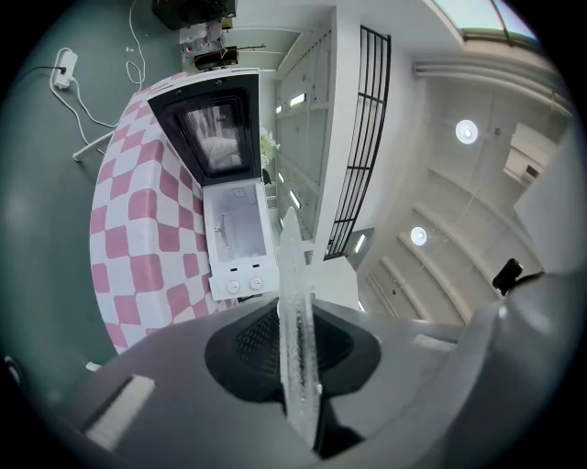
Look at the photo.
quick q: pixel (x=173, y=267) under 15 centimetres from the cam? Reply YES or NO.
NO.

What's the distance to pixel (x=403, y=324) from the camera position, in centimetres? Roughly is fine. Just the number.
5

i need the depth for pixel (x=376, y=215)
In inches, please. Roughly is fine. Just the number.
140

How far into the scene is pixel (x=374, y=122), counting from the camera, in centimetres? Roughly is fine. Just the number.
212

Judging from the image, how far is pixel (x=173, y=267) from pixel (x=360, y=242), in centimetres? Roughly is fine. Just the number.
472

